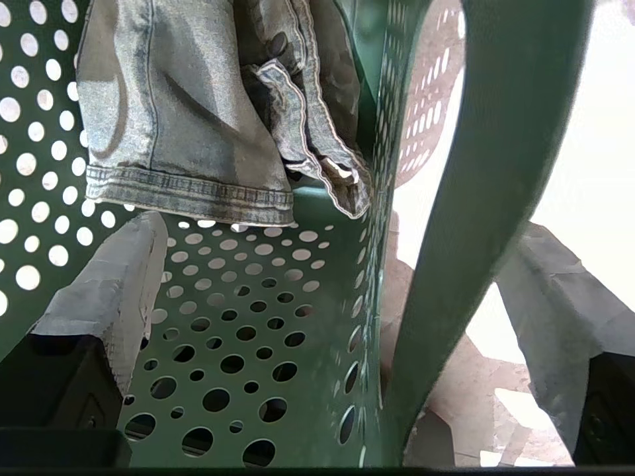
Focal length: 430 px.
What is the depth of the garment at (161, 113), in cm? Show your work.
Real size ≈ 13.8 cm
Endpoints: (82, 113), (256, 113)
Size in the image = 256 − 82 = 174 px
Depth = focal length × real size ÷ size in the image = 430 × 13.8 ÷ 174 = 34.1 cm
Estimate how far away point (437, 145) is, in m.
0.399
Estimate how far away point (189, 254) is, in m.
0.415
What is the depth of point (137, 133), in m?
0.320
